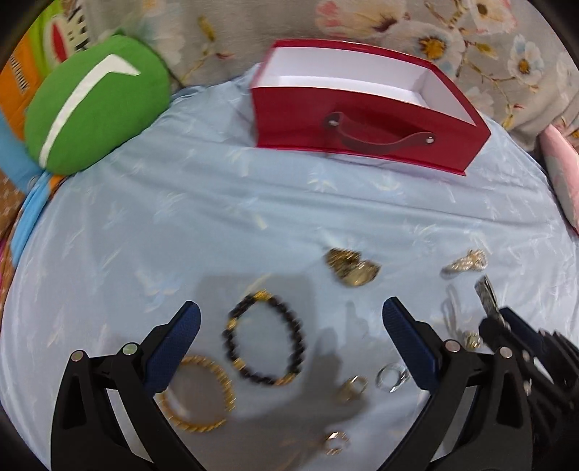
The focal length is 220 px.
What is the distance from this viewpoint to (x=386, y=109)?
8.08 inches

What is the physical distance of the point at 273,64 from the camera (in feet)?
0.990

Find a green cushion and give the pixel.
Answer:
(94, 105)

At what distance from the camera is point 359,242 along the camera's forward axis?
0.623 ft

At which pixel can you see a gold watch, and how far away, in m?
(353,268), 0.165 m

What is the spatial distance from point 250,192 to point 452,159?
0.285m

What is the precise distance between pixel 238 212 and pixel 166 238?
7.6 cm

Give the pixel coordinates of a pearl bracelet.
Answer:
(467, 263)

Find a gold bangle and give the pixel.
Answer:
(197, 393)

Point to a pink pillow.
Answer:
(565, 174)

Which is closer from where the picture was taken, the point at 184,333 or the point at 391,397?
the point at 184,333

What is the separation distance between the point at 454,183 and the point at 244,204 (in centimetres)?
28.5

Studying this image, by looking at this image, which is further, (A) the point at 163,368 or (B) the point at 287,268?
(B) the point at 287,268

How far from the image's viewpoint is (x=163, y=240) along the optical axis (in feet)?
0.631

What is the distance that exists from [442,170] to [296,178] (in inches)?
8.73

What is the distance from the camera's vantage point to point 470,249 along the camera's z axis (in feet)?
0.608

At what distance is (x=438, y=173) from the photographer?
0.256 metres

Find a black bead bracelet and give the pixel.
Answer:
(266, 339)

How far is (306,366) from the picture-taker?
13.3 cm

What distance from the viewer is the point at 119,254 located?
0.594ft

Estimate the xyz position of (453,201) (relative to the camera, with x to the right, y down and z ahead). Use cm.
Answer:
(20.9, -4.2, 22.6)

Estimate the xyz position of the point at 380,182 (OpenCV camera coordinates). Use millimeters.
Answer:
(104, -60, 234)

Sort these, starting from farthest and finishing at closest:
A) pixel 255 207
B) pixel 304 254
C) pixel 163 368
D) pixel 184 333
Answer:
pixel 255 207 → pixel 304 254 → pixel 184 333 → pixel 163 368
